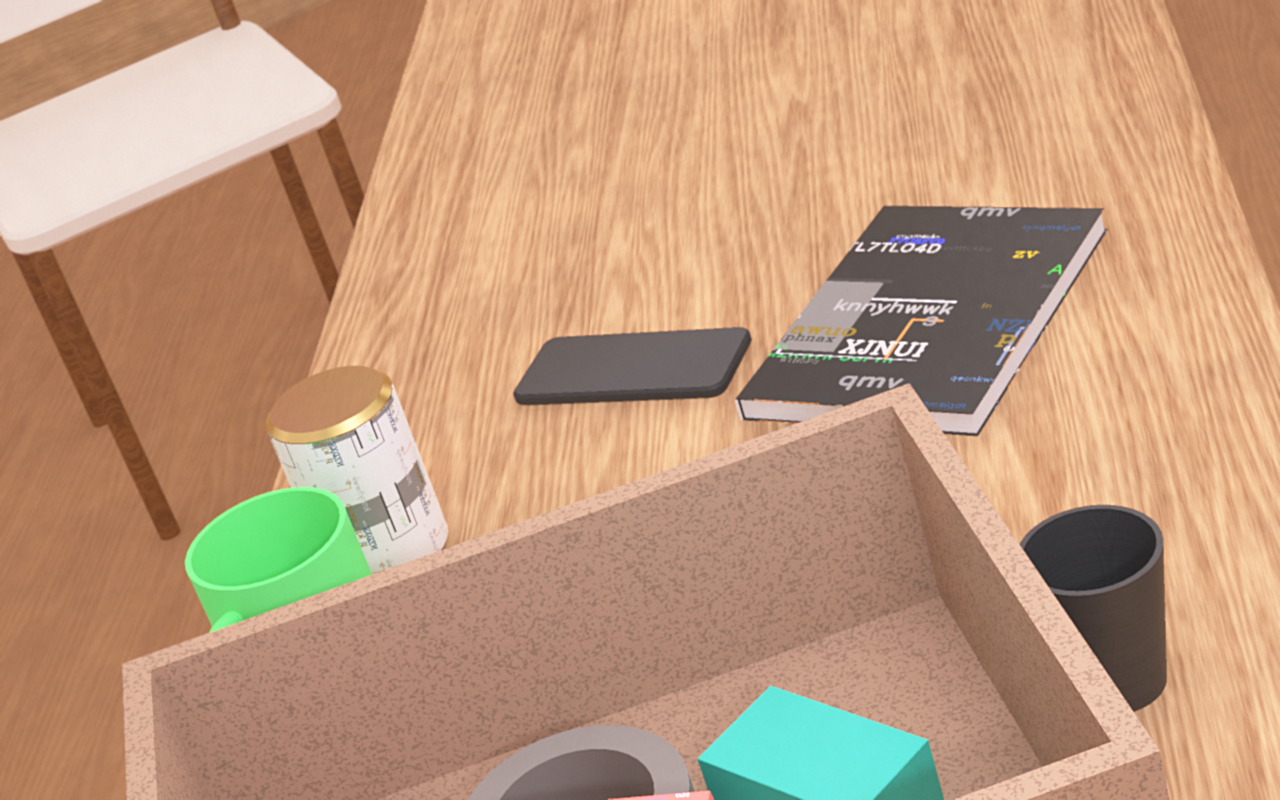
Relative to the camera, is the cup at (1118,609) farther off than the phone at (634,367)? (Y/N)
N
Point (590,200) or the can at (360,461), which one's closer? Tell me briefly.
The can at (360,461) is in front.
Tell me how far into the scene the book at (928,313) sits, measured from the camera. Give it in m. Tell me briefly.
Looks like 1.38 metres.
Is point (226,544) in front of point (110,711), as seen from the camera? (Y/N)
Y
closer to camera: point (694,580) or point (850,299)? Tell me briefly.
It looks like point (694,580) is nearer.
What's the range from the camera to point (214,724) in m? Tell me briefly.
The camera is 1.11 metres from point (214,724).
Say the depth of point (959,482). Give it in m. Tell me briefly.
Depth: 1.04 metres.
